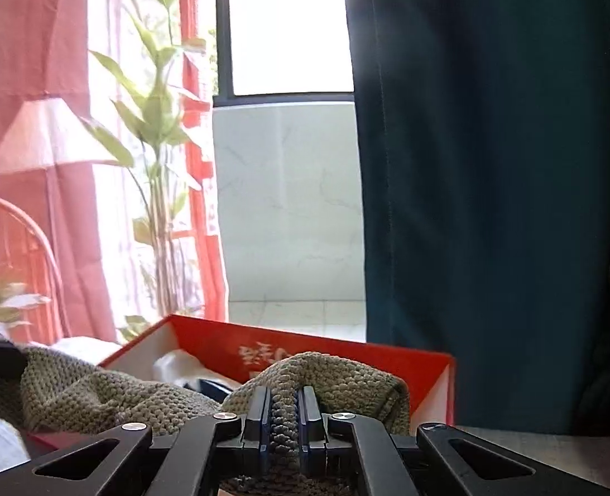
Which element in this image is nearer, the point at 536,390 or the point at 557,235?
the point at 557,235

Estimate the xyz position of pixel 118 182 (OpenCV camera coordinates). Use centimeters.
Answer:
(-37.1, -14.0, 77.3)

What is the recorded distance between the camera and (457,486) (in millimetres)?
61

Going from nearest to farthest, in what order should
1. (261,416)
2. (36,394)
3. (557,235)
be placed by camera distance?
(261,416), (36,394), (557,235)

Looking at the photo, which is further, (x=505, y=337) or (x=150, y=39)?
(x=150, y=39)

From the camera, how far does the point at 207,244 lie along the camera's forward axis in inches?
41.64

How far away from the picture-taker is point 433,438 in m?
0.080

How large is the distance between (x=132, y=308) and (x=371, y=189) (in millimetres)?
626

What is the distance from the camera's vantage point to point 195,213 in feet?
3.302

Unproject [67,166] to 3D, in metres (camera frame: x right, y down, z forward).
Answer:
(-0.419, -0.158, 0.652)

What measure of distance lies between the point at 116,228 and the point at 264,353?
52.4 cm

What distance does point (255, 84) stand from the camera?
6.659ft

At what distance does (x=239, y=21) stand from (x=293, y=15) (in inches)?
11.00

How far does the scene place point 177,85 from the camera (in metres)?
0.898

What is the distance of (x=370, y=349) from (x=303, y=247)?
1.722 metres

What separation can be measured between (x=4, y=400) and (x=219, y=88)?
2078 mm

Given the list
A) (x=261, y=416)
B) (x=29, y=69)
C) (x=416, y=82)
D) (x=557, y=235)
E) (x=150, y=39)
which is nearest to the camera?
(x=261, y=416)

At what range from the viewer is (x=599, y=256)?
13.17 inches

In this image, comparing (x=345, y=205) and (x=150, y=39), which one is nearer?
(x=150, y=39)

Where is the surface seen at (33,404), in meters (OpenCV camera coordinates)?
(-0.145, 0.079, 0.177)

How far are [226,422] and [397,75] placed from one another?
0.400 metres

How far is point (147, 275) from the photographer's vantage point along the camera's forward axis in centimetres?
87.6

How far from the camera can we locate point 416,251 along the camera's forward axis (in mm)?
444
